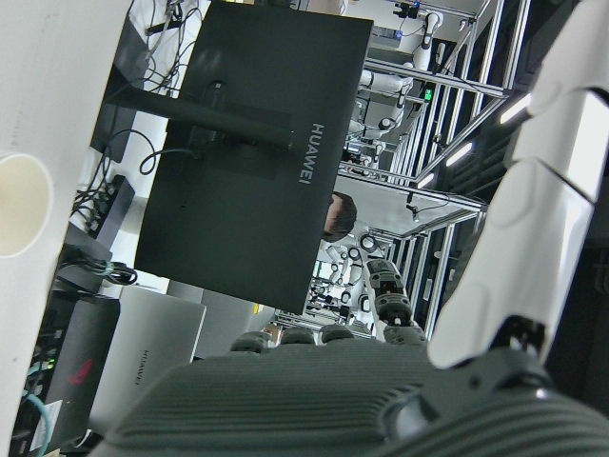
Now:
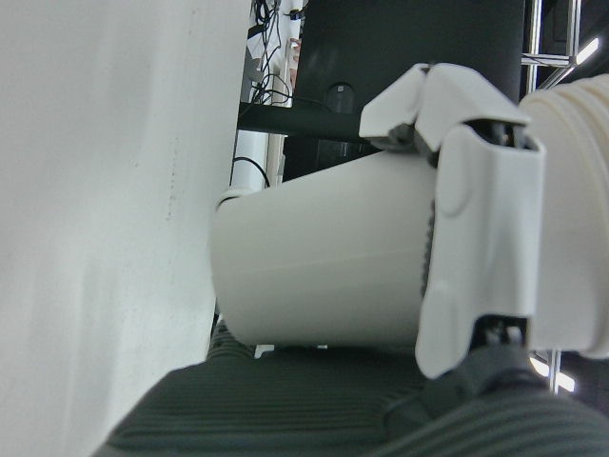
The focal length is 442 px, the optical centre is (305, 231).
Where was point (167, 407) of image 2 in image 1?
on the gripper
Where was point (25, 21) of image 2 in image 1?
out of view
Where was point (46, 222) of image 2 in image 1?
out of view
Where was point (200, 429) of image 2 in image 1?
on the gripper
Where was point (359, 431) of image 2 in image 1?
on the gripper
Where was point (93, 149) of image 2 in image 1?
out of view
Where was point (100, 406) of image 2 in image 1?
out of view
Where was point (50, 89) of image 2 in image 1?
out of view
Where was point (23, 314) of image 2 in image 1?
out of view
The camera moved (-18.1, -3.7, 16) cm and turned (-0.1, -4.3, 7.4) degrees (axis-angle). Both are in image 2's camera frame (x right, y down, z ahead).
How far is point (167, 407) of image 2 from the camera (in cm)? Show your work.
Same point in image 1: it moves with the camera, so can't triangulate
Depth by eye ≈ 8.8 cm
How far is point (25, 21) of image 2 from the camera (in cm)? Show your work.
Same point in image 1: out of view, so can't triangulate
Depth by eye ≈ 17.3 cm
